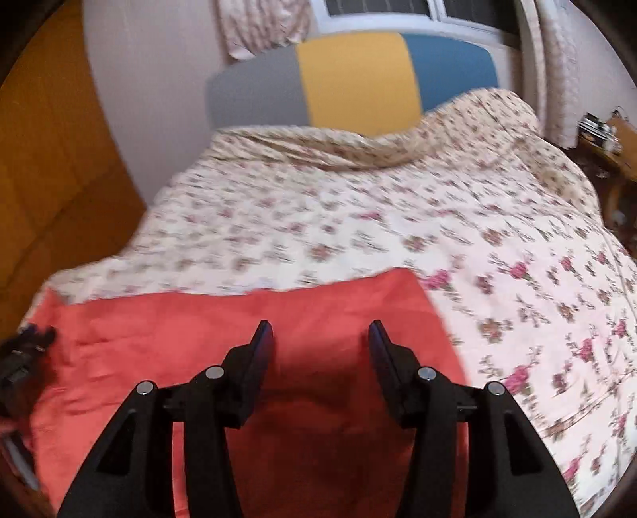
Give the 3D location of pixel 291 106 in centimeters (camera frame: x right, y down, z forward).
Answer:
(-9.0, -53.4, 68.9)

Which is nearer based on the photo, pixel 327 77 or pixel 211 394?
pixel 211 394

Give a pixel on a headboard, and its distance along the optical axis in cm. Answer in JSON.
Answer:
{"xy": [354, 75], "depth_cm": 61.0}

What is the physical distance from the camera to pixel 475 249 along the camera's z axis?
0.725ft

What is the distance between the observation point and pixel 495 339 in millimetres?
156

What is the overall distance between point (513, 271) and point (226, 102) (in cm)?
95.0

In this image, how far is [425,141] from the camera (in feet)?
2.13

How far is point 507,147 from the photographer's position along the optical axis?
0.56m

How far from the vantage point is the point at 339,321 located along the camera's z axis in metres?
0.14

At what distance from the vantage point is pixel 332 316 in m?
0.14

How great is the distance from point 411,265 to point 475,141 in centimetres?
73.7

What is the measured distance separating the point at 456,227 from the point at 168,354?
0.982 feet

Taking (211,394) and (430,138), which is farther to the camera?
(430,138)

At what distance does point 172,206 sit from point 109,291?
0.30 m

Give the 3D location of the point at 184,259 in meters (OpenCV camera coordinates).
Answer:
(-0.190, -0.011, 0.311)

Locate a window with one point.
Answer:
(378, 8)

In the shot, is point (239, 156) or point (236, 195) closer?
point (236, 195)

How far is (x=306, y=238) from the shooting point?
28.7cm

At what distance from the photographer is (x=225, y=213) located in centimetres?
50.6
